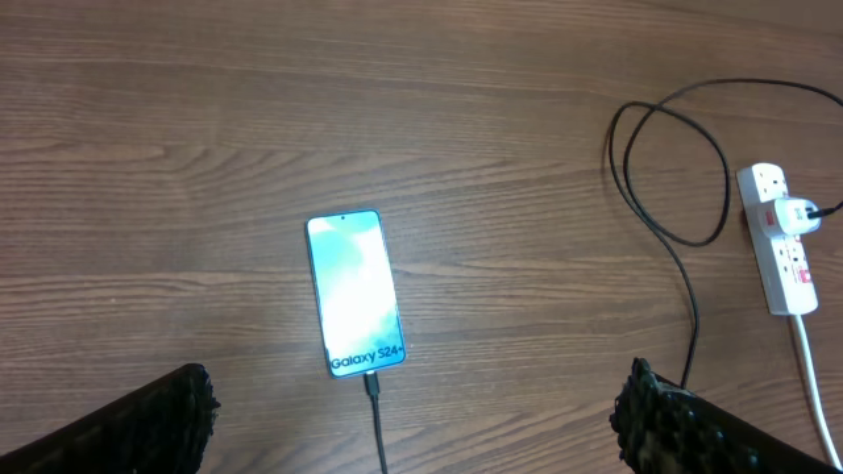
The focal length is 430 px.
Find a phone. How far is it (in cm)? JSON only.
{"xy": [347, 242], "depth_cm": 43.0}
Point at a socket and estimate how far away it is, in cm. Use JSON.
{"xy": [780, 252], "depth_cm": 56.3}
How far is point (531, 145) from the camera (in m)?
0.523
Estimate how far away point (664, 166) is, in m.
0.574
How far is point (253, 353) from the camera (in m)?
0.395
